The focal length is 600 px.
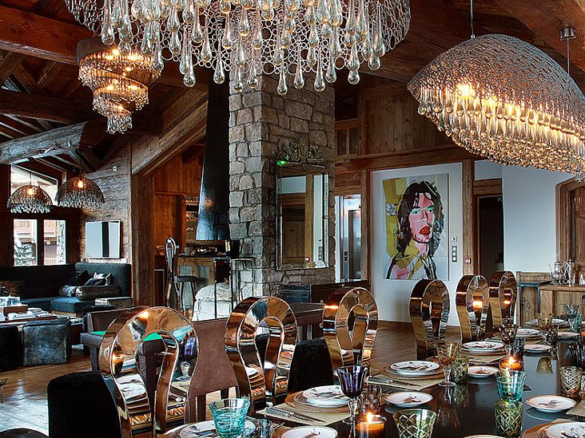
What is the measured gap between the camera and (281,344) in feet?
7.50

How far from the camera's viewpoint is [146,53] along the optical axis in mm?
2236

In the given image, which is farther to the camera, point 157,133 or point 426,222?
point 157,133

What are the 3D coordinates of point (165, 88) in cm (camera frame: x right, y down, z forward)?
(-194, -208, 1031)

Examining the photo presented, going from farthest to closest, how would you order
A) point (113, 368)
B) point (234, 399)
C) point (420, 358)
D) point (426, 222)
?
point (426, 222) > point (420, 358) > point (113, 368) > point (234, 399)

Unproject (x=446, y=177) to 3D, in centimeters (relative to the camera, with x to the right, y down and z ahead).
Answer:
(208, -56, 788)

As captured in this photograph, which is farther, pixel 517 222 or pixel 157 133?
pixel 157 133

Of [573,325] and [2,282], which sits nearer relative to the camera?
[573,325]

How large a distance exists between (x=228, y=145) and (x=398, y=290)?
326cm

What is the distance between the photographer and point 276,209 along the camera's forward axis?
623cm

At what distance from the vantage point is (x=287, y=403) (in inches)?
81.1

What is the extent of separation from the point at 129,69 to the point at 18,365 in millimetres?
3719

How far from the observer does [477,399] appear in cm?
198

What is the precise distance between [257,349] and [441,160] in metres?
6.13

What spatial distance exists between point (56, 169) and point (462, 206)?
310 inches

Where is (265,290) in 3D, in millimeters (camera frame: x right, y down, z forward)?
(-231, 720, 6081)

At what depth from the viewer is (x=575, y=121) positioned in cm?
275

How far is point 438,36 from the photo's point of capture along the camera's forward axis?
5.11 metres

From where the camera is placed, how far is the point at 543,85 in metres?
2.61

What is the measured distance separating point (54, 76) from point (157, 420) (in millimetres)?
8936

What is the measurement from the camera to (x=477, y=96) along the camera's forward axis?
254 cm

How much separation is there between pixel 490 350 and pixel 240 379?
1237 millimetres

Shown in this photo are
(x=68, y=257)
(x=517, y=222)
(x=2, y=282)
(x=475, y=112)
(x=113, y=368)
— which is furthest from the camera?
(x=68, y=257)
